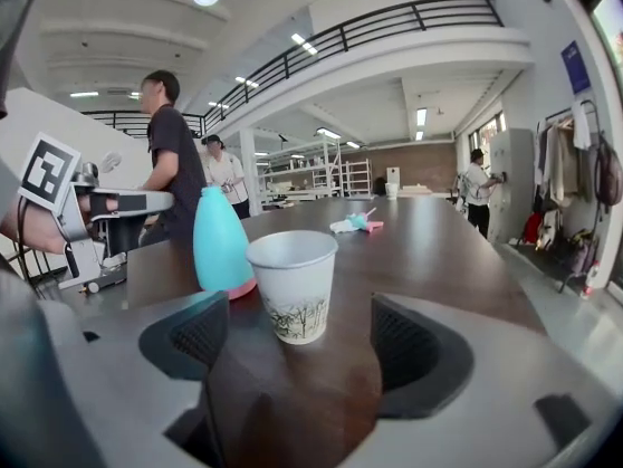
the cup breadth = 57 mm
far object the cup vs the dark counter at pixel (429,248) = the dark counter
Euclidean distance the cup at pixel (293,284) to the dark counter = 302 mm
